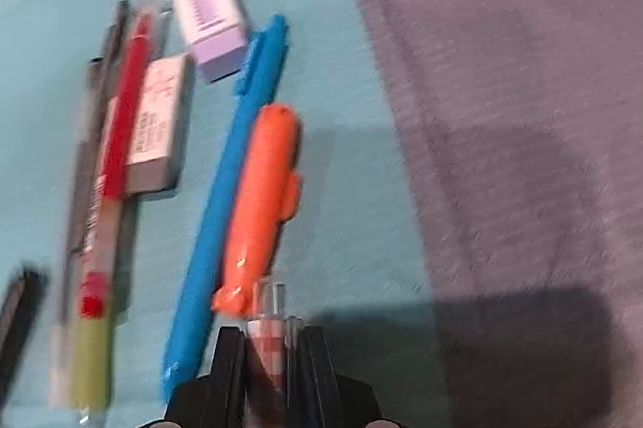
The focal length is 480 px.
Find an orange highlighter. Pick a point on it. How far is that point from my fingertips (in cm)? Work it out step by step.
Where the fingertips would meet: pixel (273, 349), depth ≈ 12.9 cm
Orange highlighter: pixel (266, 199), depth ≈ 14.0 cm
Forward = object depth − fingertip depth = 14.0 − 12.9 = 1.1 cm
Right of the fingertips ≈ -0.2 cm
Down from the fingertips ≈ -4.1 cm
Total distance = √(forward² + right² + down²) = √(1.1² + (-0.2)² + (-4.1)²) = 4.2 cm
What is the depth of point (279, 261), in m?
0.140
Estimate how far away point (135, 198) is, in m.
0.165
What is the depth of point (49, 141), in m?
0.193
